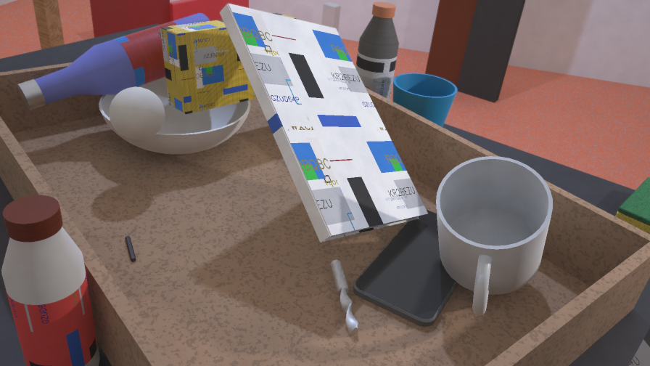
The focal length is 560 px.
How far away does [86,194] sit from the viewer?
57.5cm

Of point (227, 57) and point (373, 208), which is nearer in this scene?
point (373, 208)

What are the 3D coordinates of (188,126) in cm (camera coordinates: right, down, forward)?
(-17.4, -7.2, 71.7)

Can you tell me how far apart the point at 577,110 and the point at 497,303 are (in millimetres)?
2409

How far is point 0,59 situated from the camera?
2.830 ft

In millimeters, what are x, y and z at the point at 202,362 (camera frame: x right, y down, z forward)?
(-89, 131, 409)

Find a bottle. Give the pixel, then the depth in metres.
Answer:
(47, 286), 0.334 metres

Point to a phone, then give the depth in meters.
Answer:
(409, 274), 0.503 meters

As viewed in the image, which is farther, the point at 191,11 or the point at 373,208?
the point at 191,11

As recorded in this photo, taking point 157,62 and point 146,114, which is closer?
point 146,114

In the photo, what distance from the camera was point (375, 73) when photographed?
0.76 m

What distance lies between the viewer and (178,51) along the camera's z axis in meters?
0.60

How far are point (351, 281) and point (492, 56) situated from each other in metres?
2.25

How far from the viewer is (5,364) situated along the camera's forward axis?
395 millimetres

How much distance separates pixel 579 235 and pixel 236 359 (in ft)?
1.08

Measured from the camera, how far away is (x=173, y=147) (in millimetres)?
615

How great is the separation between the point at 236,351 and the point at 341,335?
83 mm

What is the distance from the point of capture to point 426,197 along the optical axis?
63.2 centimetres

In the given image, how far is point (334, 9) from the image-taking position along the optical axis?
270.8 cm
